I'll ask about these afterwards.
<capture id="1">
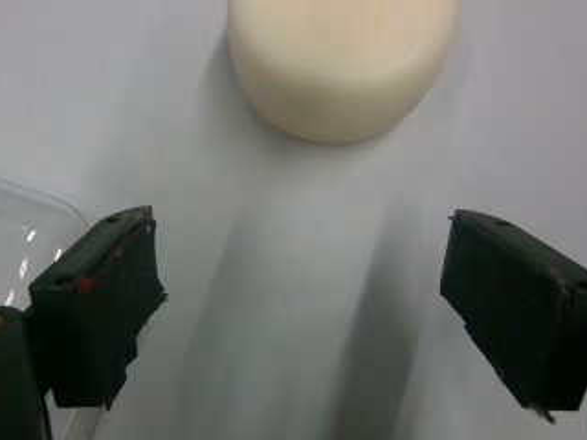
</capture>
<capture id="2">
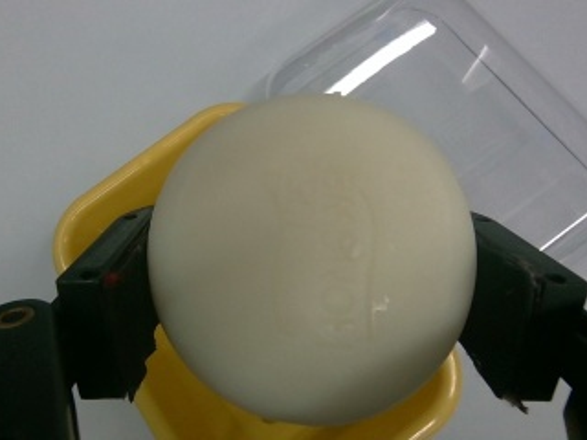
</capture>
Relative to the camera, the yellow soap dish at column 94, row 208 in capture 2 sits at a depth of 0.134 m.
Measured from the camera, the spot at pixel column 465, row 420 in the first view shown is 0.119 m away.
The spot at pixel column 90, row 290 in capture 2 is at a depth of 0.064 m.
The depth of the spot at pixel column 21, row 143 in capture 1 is 0.137 m.
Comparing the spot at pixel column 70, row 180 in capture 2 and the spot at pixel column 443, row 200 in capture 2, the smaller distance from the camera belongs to the spot at pixel column 443, row 200 in capture 2.
